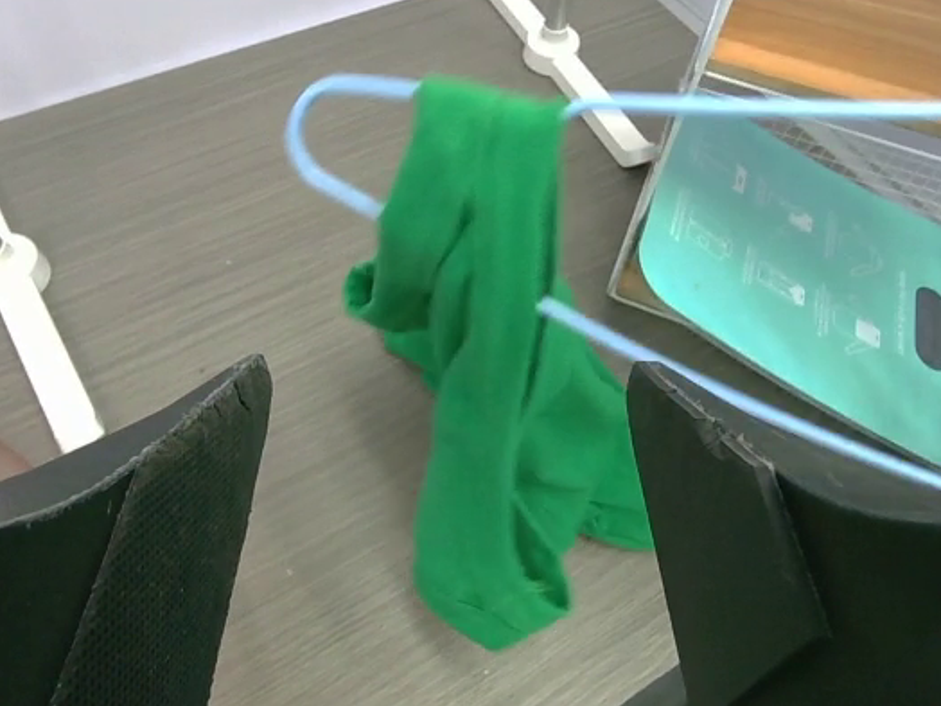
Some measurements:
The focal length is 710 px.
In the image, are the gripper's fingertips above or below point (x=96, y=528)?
Above.
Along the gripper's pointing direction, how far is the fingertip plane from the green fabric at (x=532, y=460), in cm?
10.0 cm.
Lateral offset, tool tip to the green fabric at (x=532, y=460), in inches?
1.5 in right.
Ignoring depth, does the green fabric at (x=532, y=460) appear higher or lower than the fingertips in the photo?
Lower.
